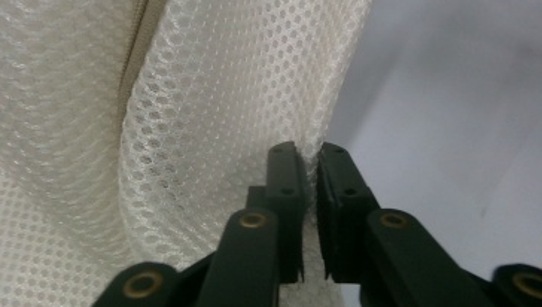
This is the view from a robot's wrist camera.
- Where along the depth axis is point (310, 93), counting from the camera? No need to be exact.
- Point (310, 93) sits about 100 mm away.
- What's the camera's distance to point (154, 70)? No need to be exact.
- Looks like 91 mm.
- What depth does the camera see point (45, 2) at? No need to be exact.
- Somewhere near 86 mm.
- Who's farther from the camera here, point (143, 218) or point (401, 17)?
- That's point (401, 17).
